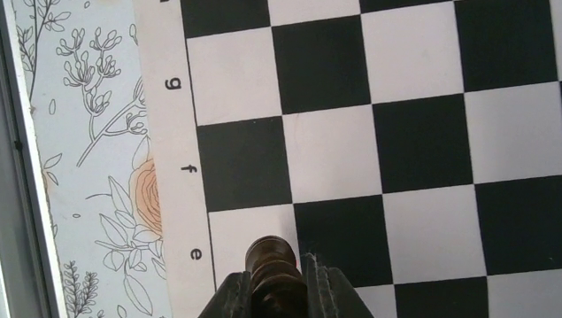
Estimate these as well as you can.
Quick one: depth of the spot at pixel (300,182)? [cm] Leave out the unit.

16.0

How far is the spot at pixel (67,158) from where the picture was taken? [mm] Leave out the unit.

168

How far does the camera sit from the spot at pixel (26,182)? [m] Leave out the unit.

0.175

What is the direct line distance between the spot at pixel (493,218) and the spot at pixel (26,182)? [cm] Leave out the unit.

20.7

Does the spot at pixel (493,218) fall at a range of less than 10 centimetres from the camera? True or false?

false

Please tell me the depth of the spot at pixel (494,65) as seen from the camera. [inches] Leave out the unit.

6.0

